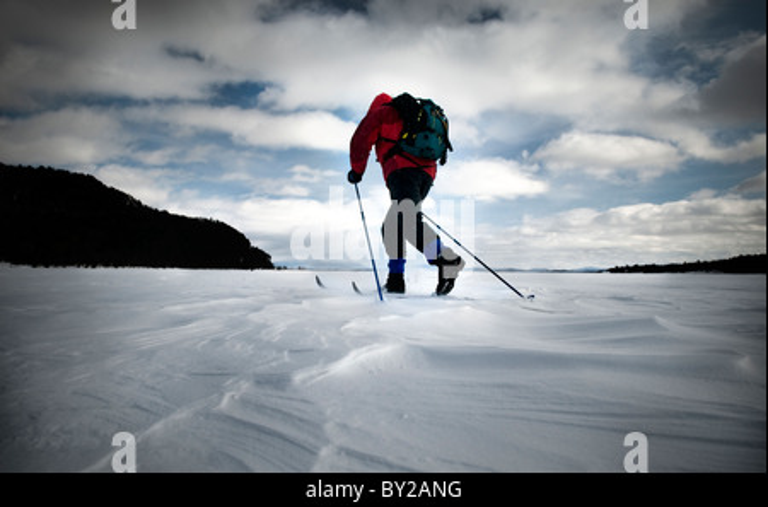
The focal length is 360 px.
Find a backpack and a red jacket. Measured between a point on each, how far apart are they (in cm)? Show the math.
Backpack: at (420, 128), depth ≈ 268.3 cm
Red jacket: at (383, 140), depth ≈ 279.1 cm
Difference across the image ≈ 28.2 cm
Depth difference = 279.1 - 268.3 = 10.8 cm
Distance = √(difference across the image² + depth difference²) = √(28.2² + 10.8²) = 30.2 cm
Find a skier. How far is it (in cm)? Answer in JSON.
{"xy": [401, 195], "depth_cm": 278.9}
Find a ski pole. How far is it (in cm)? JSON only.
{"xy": [369, 243], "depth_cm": 289.2}
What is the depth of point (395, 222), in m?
2.857
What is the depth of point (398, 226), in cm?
283.7
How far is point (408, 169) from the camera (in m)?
2.778
